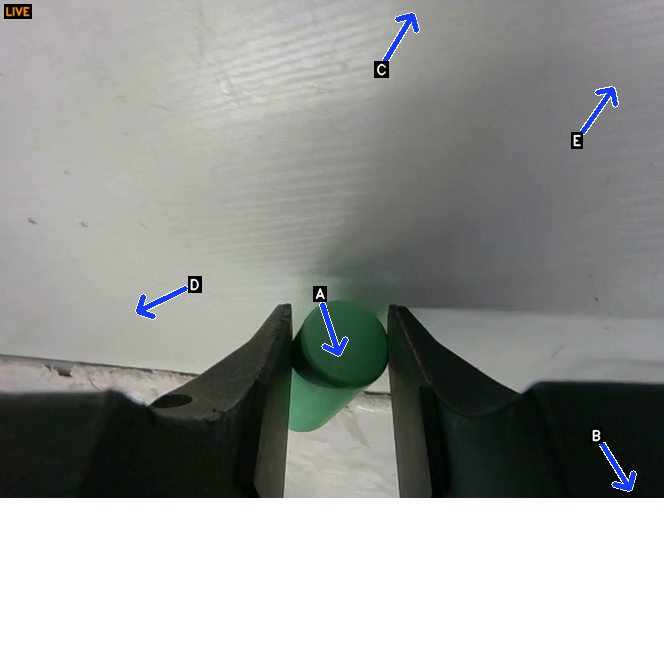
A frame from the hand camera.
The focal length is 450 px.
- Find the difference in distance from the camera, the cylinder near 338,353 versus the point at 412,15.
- 0.040 m
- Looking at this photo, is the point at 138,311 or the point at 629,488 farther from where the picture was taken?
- the point at 138,311
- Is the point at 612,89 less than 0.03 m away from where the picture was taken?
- no
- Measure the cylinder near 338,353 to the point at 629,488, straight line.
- 0.098 m
